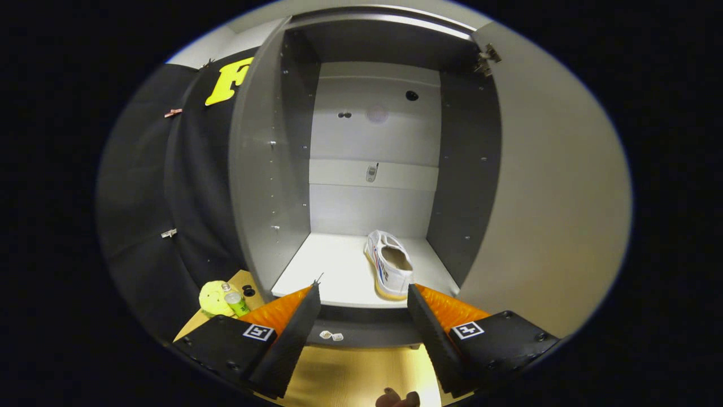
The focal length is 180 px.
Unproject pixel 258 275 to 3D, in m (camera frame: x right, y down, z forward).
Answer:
(-0.161, 0.109, 0.227)

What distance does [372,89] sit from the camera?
0.389m

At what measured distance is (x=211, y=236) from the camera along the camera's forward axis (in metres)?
0.599

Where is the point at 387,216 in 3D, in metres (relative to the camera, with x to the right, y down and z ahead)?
(0.059, 0.016, 0.502)

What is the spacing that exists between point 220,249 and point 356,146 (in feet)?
2.493

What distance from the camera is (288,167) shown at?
0.324m

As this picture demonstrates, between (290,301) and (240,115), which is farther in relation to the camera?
(240,115)

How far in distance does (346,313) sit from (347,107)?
0.616m

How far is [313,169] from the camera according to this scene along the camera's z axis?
45.8 centimetres

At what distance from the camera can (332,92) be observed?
1.283ft

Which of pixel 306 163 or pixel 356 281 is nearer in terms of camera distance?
pixel 356 281

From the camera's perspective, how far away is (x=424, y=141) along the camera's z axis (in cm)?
43.4

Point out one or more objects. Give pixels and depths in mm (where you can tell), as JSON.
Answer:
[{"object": "white bottom shelf", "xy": [322, 265], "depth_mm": 348}, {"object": "yellow-green cloth", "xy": [213, 298]}, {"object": "grey shoe cabinet", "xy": [257, 186], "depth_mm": 226}, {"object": "small green bottle", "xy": [237, 304], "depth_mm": 359}]

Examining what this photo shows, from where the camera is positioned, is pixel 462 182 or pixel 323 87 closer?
pixel 462 182

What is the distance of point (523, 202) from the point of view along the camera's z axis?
0.158 m

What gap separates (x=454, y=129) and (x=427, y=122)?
0.343ft

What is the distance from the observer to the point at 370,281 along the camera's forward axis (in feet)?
1.013

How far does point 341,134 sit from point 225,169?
48.6 centimetres
